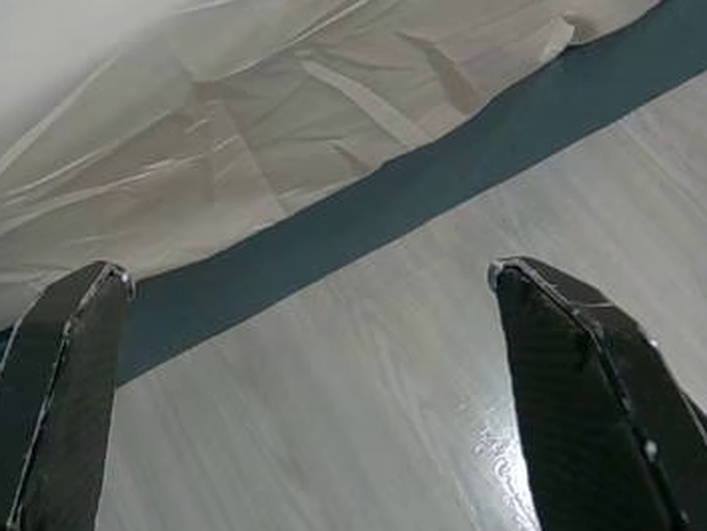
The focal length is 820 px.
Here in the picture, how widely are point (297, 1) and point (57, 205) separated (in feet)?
0.635

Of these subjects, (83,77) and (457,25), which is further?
(457,25)

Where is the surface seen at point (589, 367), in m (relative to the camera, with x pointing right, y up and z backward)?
(0.024, -0.010, -0.087)

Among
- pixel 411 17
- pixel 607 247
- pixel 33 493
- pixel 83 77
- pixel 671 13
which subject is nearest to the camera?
pixel 33 493

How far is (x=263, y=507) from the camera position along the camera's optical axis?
30.11 inches

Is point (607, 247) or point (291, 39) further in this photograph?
point (607, 247)

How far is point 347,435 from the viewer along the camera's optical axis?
30.86 inches

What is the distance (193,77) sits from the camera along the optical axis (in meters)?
0.470

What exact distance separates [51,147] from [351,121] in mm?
211

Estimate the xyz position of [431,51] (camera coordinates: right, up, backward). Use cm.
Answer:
(5.3, 14.5, -55.7)

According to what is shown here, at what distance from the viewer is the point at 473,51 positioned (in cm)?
57.9

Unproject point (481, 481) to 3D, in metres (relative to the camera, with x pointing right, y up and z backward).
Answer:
(0.112, -0.190, -0.765)

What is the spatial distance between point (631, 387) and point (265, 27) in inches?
16.74

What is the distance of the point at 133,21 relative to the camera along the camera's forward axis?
447 millimetres

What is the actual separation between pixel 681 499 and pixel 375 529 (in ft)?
2.342

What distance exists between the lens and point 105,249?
55.6 cm

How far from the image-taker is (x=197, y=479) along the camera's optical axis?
2.542 feet

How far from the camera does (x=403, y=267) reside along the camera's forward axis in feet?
2.758

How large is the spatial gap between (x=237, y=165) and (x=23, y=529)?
500 millimetres

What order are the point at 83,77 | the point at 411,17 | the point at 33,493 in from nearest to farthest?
the point at 33,493
the point at 83,77
the point at 411,17

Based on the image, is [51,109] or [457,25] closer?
[51,109]

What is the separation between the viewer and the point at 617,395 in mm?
82

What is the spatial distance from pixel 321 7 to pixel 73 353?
0.428m
